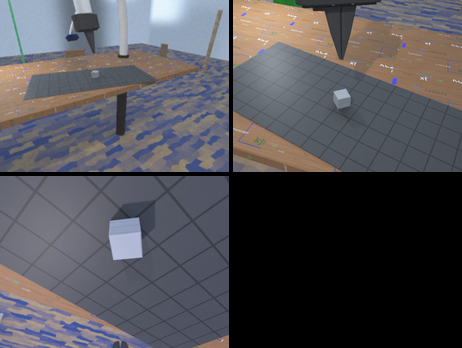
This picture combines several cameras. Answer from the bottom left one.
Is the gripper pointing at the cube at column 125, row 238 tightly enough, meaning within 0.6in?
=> No.
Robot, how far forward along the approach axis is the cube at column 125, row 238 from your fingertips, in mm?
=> 89mm.
